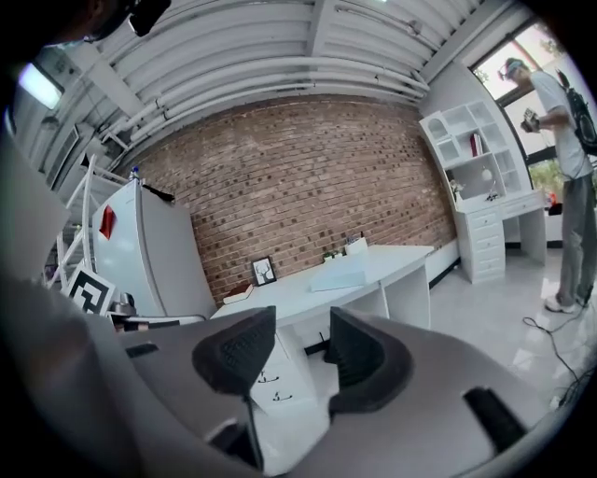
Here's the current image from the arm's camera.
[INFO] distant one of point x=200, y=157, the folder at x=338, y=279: point x=200, y=157
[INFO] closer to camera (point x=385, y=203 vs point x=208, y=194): point x=208, y=194
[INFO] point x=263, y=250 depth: 110.1cm
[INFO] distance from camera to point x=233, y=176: 109.0cm
